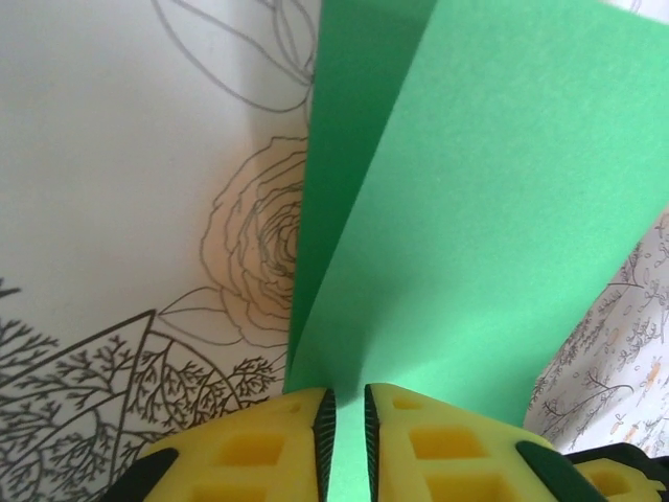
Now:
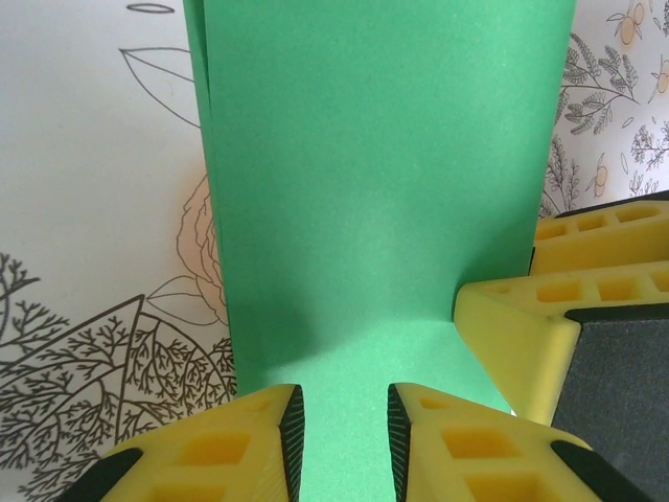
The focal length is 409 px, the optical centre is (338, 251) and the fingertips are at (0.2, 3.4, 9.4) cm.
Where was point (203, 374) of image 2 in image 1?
[219, 400]
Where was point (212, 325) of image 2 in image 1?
[235, 345]
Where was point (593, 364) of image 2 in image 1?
out of view
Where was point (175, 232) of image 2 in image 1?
[199, 233]
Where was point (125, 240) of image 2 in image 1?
[137, 241]
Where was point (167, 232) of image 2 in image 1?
[190, 233]
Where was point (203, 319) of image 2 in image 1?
[224, 338]
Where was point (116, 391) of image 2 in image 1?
[114, 421]
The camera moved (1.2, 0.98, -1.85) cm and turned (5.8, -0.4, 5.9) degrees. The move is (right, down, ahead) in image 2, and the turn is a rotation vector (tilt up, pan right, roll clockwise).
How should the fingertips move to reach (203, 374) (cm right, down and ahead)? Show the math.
In image 1: (219, 400)
Lens distortion: small
Without the rotation = (219, 400) rotated by (-5.8, 0.4, -5.9) degrees = (236, 461)
Disparity in y = 461 - 374 = 87 px
Pixels from centre = 461 - 251 = 210 px
Depth = (focal length × move down - pixels from centre × move ahead) / disparity = (409 × 0.98 - 210 × (-1.85)) / 87 = (400.82 - (-388.5)) / 87 = 789.32 / 87 = 9.1 cm
Right of the camera = (x - centre x) × depth / focal length = (203 - 338) × 9.1 / 409 = -3.0 cm
Down from the camera = (y - centre y) × depth / focal length = (374 - 251) × 9.1 / 409 = 2.7 cm
From the fingertips = (right, down, depth) - fingertips = (-3.0, 2.7, 9.1) - (0.2, 3.4, 9.4) = (-3.2, -0.7, -0.3) cm
Between the fingers? maybe
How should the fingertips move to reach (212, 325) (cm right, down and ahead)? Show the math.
In image 1: (235, 345)
Lens distortion: small
Without the rotation = (235, 345) rotated by (-5.8, 0.4, -5.9) degrees = (248, 400)
Disparity in y = 400 - 325 = 75 px
Pixels from centre = 400 - 251 = 149 px
Depth = (focal length × move down - pixels from centre × move ahead) / disparity = (409 × 0.98 - 149 × (-1.85)) / 75 = (400.82 - (-275.65)) / 75 = 676.47 / 75 = 9.0 cm
Right of the camera = (x - centre x) × depth / focal length = (212 - 338) × 9.0 / 409 = -2.8 cm
Down from the camera = (y - centre y) × depth / focal length = (325 - 251) × 9.0 / 409 = 1.6 cm
From the fingertips = (right, down, depth) - fingertips = (-2.8, 1.6, 9.0) - (0.2, 3.4, 9.4) = (-3.0, -1.8, -0.4) cm
Between the fingers? no
